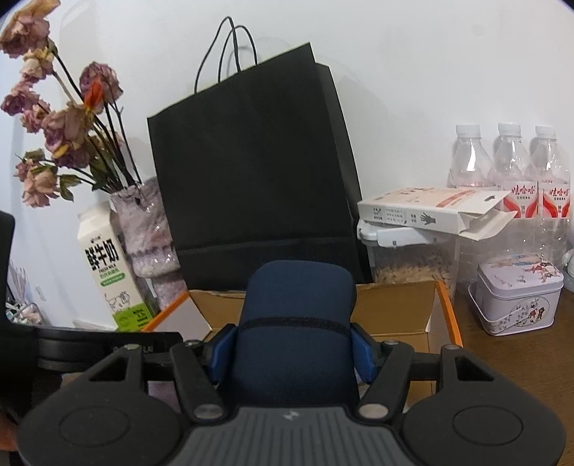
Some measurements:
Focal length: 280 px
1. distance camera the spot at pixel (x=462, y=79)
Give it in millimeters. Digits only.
271
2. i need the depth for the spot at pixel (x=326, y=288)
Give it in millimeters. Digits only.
138
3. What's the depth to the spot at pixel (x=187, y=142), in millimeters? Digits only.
317
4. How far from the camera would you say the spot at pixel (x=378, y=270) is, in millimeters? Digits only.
296
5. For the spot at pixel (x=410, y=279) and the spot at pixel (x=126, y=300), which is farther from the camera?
spot at pixel (x=126, y=300)
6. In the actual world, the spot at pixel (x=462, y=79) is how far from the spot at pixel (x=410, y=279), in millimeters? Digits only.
271
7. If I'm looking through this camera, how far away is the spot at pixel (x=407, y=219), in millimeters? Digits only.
256
